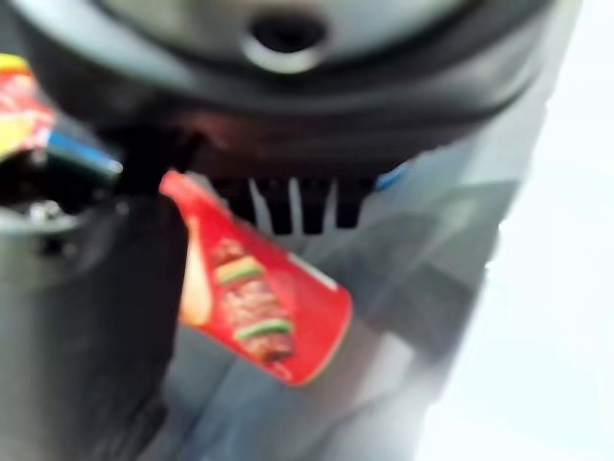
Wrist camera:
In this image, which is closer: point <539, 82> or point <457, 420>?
Point <457, 420>

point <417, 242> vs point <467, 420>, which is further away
Point <417, 242>

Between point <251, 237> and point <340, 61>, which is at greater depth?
Point <251, 237>

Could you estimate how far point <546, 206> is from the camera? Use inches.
3.7 inches

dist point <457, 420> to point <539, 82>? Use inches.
5.2 inches

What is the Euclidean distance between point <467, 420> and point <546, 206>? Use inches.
2.8 inches

